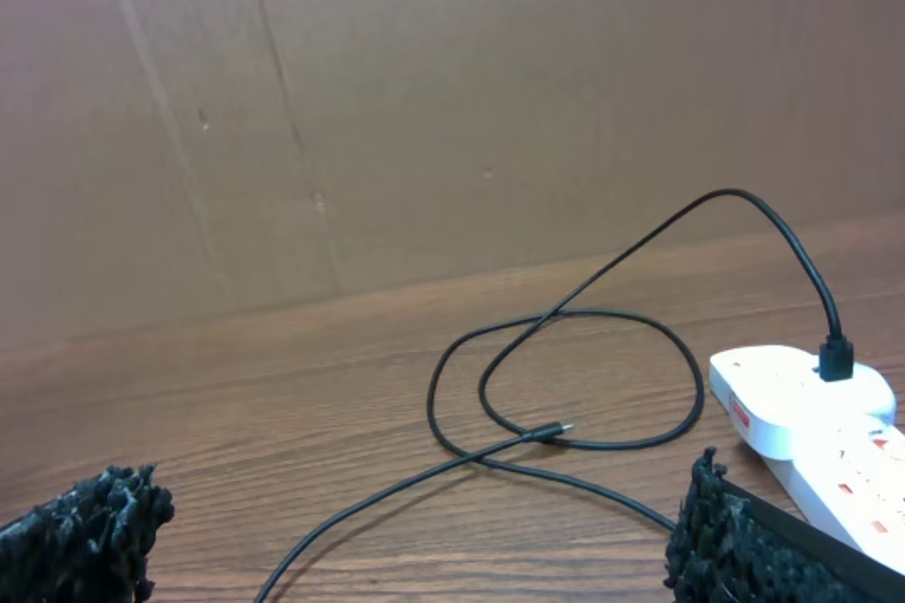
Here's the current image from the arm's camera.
**How far are you from the black plug at (837, 349)? Measure from the fingertips.**
The black plug at (837, 349) lies roughly 0.275 m from the fingertips.

